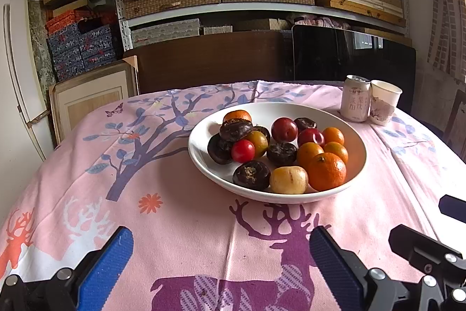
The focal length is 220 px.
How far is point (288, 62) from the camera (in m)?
1.06
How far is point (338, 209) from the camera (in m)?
0.22
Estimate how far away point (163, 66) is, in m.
1.08
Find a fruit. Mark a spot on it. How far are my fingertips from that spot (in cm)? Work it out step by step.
Where the fingertips would meet: pixel (220, 225), depth: about 13.1 cm
Fruit: pixel (287, 180), depth: about 20.4 cm
Forward = object depth - fingertip depth = 20.4 - 13.1 = 7.3 cm
Right of the fingertips: about 6.5 cm
Down from the fingertips: about -2.3 cm
Distance = sqrt(forward^2 + right^2 + down^2) = sqrt(7.3^2 + 6.5^2 + (-2.3)^2) = 10.0 cm
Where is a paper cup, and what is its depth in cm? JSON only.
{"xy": [385, 93], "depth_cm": 31.7}
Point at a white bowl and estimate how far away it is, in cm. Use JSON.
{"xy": [263, 113], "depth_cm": 38.7}
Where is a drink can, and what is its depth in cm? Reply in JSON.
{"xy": [356, 99], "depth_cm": 35.8}
